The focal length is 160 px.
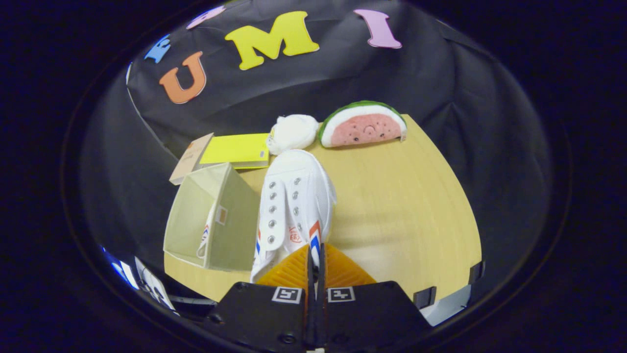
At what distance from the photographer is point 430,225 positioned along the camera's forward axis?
303mm

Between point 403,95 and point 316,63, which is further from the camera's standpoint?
point 403,95

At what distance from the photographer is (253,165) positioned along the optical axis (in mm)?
505

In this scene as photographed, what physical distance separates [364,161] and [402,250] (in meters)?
0.314

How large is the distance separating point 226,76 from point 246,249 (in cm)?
75.3

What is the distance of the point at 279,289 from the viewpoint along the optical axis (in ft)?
0.200

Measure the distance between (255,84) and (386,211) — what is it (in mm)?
732

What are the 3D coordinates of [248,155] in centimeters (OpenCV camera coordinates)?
(-24.2, -10.0, 50.7)

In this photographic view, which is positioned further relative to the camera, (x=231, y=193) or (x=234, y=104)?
(x=234, y=104)

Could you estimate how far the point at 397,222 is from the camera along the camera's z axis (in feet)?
1.087

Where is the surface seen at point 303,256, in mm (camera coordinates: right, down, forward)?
(-12, 71, 115)

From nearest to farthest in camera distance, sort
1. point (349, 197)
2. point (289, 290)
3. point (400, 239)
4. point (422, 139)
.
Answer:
point (289, 290) → point (400, 239) → point (349, 197) → point (422, 139)

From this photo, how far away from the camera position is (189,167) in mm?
454

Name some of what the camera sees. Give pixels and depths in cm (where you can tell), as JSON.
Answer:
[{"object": "white canvas shoe", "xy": [293, 196]}, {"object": "wooden table", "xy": [407, 205], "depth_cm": 35.3}, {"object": "open beige fabric storage box", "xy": [188, 220], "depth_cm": 31.4}, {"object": "watermelon-slice plush", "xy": [363, 125], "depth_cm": 42.9}]

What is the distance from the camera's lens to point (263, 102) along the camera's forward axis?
1.976 feet

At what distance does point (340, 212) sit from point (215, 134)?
2.581ft

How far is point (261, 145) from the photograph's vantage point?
1.782ft

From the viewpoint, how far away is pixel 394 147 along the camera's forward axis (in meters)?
0.487
